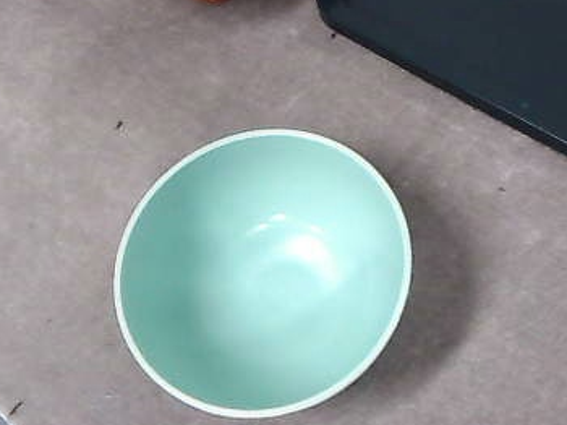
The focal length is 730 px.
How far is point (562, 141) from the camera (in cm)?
31.7
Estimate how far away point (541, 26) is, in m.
0.342
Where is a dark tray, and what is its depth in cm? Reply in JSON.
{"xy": [566, 12], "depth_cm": 34.1}
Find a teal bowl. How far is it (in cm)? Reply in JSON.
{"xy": [263, 271], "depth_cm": 34.5}
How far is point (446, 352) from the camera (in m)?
0.312
